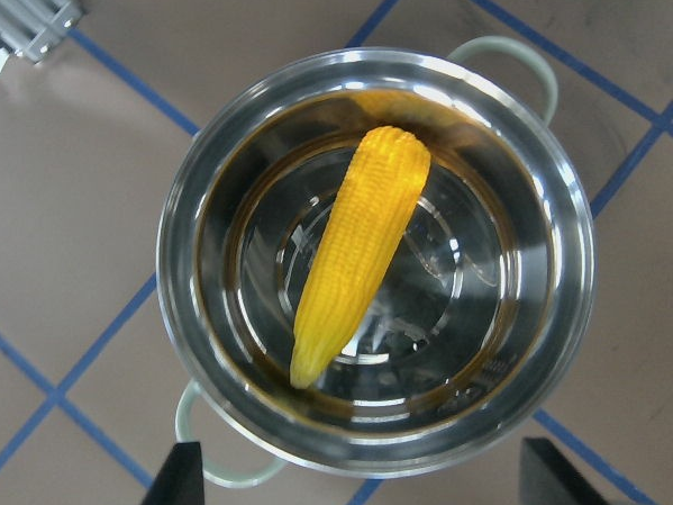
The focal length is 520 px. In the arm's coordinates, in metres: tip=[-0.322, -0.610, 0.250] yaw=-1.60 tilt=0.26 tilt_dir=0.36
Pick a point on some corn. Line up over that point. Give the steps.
Corn: pixel (360, 251)
Spot straight below the gripper: (364, 390)
Offset right in the image ~ -0.001 m
Offset up in the image ~ 0.087 m
Image right, in the arm's axes = (cos(yaw), sin(yaw)) = (cos(-1.60), sin(-1.60)) = (-0.029, -1.000)
Image up, in the arm's axes = (-sin(yaw), cos(yaw)) = (1.000, -0.029)
Move = offset right * image right + offset up * image up = -0.001 * (-0.029, -1.000) + 0.087 * (1.000, -0.029) = (0.087, -0.002) m
Goal = tip + move = (-0.322, -0.610) + (0.087, -0.002) = (-0.235, -0.612) m
Distance to move = sqrt(0.087**2 + (-0.002)**2) = 0.087 m
Lined up before moving (within 0.02 m)? 0.087 >= 0.02, so no
